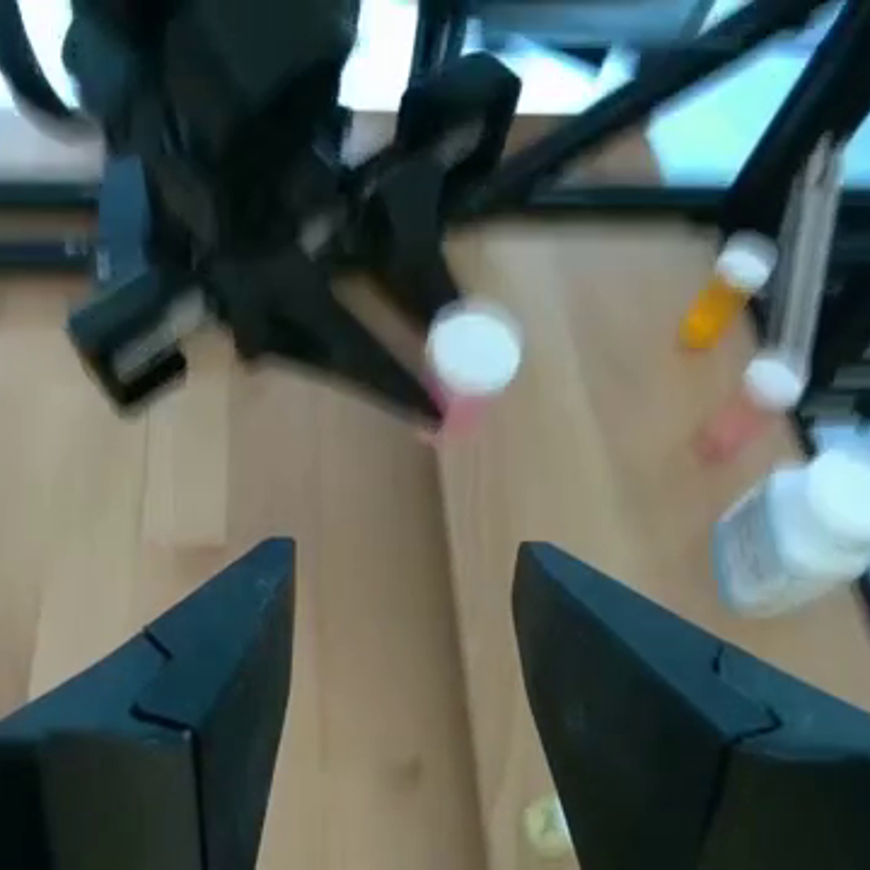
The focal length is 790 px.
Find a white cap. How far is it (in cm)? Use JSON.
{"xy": [472, 337], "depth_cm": 23.9}
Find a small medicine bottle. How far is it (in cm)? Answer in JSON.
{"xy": [747, 257], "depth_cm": 40.4}
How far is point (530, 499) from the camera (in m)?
0.40
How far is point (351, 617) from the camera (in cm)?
40.2
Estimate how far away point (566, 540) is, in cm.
39.0
